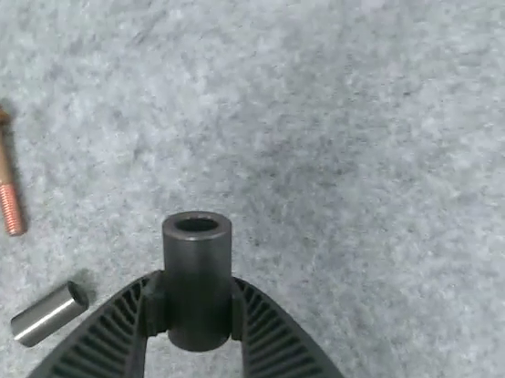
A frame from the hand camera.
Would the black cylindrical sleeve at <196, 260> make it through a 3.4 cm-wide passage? Yep.
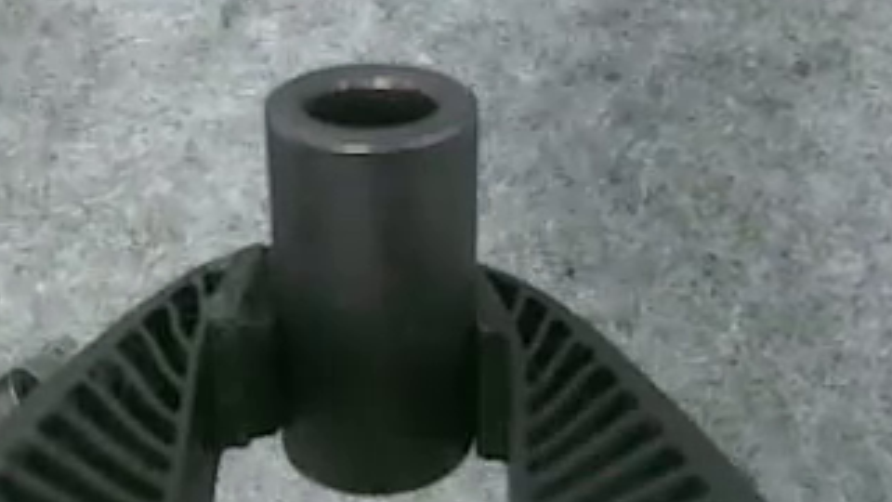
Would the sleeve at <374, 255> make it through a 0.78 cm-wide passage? Nope.
